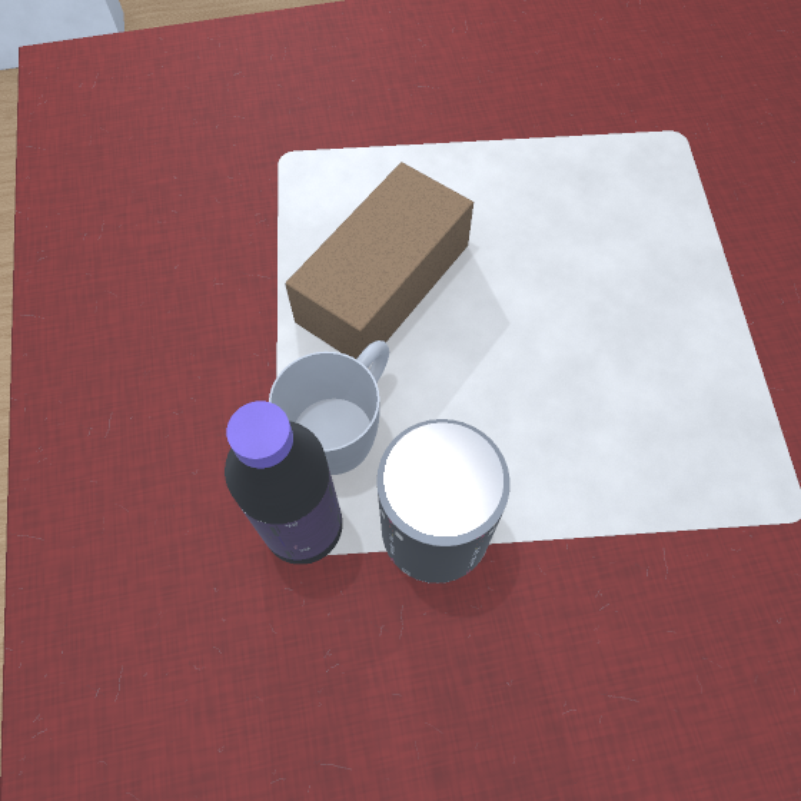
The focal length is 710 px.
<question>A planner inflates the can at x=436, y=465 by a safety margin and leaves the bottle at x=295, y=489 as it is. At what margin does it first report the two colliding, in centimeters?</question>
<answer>2.7</answer>
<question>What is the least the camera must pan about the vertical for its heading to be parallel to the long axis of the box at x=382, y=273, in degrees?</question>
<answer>36</answer>
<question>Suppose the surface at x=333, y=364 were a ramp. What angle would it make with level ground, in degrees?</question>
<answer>88</answer>
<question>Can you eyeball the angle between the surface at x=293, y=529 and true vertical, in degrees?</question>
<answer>0</answer>
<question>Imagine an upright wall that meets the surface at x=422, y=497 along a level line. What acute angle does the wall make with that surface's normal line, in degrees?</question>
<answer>0</answer>
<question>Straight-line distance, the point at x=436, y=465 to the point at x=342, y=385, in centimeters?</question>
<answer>14.2</answer>
